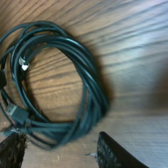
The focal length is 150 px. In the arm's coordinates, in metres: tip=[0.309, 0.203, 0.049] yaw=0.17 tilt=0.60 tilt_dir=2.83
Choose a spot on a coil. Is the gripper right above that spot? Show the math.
Coil: at (95, 91)
Going straight down, the gripper lands at: (90, 115)
Gap right in the image ≈ 0.004 m
Gap up in the image ≈ 0.023 m
Image right, in the arm's axes = (cos(yaw), sin(yaw)) = (cos(0.17), sin(0.17)) = (0.986, 0.169)
Image up, in the arm's axes = (-sin(yaw), cos(yaw)) = (-0.169, 0.986)
Move = gap right * image right + gap up * image up = 0.004 * (0.986, 0.169) + 0.023 * (-0.169, 0.986) = (0.000, 0.023) m
Goal = tip + move = (0.309, 0.203) + (0.000, 0.023) = (0.309, 0.226) m
Distance to move = sqrt(0.000^2 + 0.023^2) = 0.023 m
Lined up (within 0.02 m)? 0.023 >= 0.02, so no
